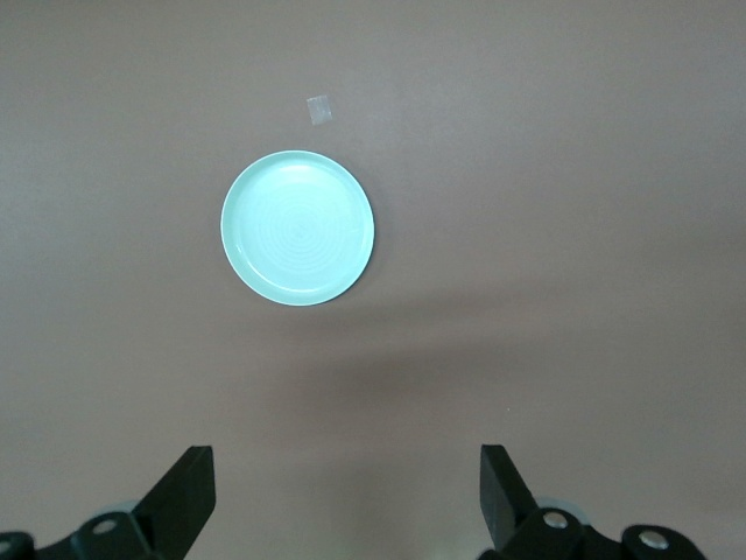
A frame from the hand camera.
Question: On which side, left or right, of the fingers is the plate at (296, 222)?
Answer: Left, I think.

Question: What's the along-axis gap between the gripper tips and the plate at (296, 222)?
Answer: 39.6 centimeters.

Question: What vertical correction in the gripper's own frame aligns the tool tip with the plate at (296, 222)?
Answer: Shift 10.4 centimeters up.

